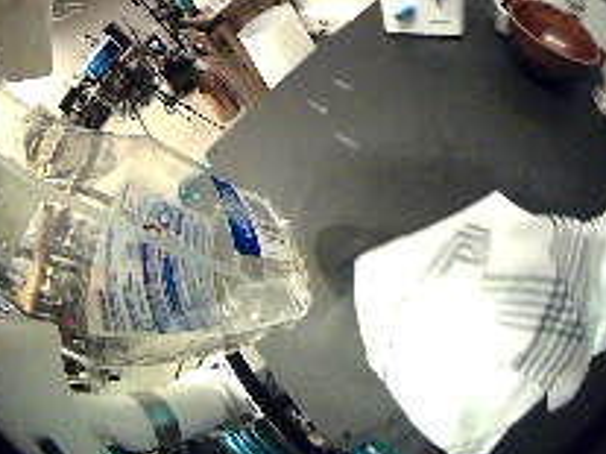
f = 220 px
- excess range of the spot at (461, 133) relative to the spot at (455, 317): 0.08m
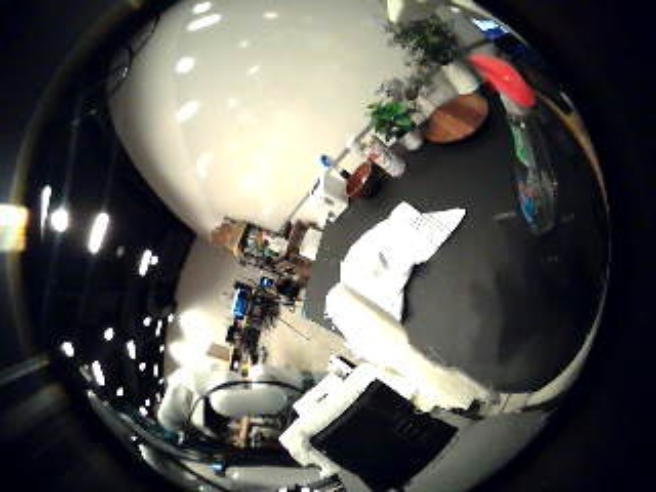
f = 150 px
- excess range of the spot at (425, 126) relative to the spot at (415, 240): 0.09m
